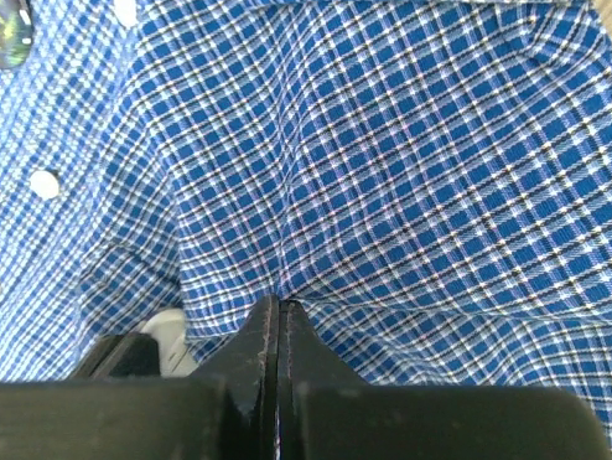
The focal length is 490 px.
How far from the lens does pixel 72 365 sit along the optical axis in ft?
0.822

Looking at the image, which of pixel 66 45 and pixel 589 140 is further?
pixel 66 45

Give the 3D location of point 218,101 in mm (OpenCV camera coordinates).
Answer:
(-28, -41, 155)

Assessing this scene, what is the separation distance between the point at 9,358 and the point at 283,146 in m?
0.227

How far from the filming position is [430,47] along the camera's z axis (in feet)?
0.406

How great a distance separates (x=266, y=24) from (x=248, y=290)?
0.274 ft

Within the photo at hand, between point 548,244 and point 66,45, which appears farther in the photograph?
point 66,45

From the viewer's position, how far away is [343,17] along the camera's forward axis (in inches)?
5.20

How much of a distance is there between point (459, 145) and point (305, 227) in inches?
1.83

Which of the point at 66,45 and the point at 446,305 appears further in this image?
the point at 66,45

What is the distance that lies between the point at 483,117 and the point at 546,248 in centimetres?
3.6

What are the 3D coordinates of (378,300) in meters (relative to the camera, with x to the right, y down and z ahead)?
(0.020, 0.019, 0.133)

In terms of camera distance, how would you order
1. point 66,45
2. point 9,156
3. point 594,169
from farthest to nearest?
point 9,156, point 66,45, point 594,169

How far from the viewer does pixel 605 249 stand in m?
0.114

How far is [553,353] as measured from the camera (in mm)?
134

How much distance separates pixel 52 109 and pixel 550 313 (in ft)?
0.631

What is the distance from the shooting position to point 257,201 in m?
0.155

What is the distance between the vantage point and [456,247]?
0.125 m

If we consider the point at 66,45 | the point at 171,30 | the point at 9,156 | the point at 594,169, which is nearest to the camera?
the point at 594,169

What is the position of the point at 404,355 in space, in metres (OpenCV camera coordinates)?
(0.030, 0.038, 0.147)

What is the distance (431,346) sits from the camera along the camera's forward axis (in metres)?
0.144

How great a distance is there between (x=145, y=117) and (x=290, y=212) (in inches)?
2.40

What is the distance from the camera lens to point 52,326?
0.244 metres
